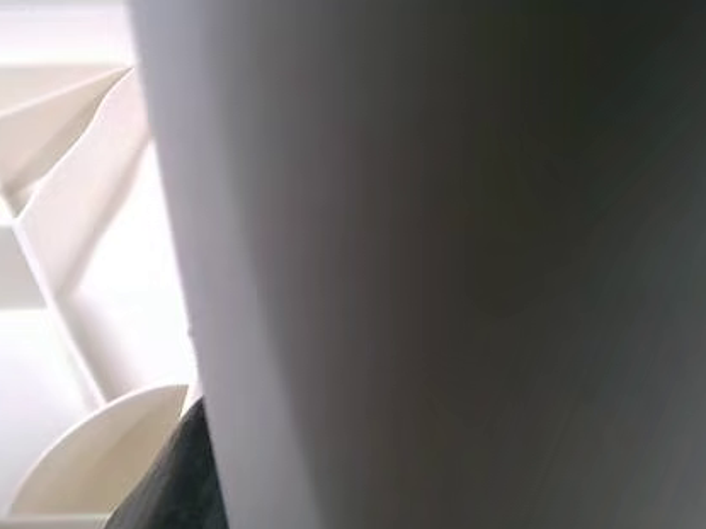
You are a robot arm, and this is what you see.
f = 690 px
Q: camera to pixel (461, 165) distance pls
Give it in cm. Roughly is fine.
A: ~4 cm
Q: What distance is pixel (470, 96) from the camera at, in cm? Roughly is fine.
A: ~4 cm
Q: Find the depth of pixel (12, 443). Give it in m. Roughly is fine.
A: ~0.19 m
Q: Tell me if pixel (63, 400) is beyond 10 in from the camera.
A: No
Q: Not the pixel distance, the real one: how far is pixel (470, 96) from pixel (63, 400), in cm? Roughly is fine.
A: ~19 cm
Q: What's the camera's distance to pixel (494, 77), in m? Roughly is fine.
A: ~0.04 m
